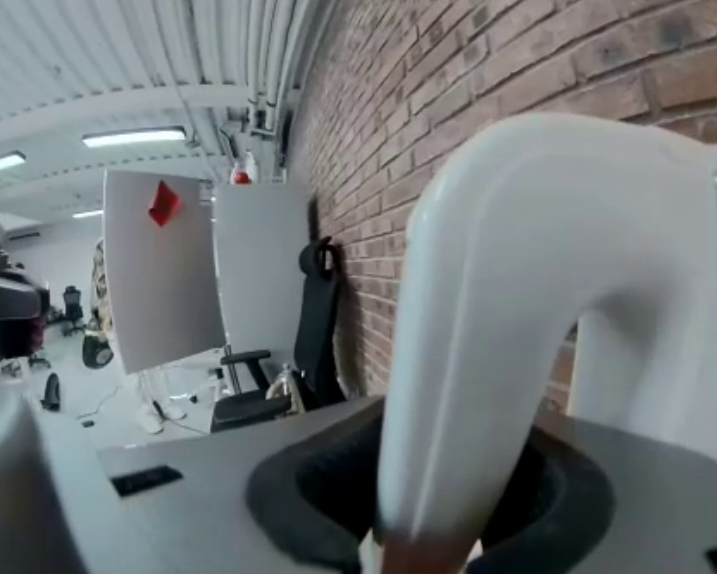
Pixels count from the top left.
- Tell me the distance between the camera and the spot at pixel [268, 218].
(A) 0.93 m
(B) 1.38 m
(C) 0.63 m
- B
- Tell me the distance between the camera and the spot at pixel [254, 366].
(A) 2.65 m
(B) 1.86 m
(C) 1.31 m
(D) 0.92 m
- C
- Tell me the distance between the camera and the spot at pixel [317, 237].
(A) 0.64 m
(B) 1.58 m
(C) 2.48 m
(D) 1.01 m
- B
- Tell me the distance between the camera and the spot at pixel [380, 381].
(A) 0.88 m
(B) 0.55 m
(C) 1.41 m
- A
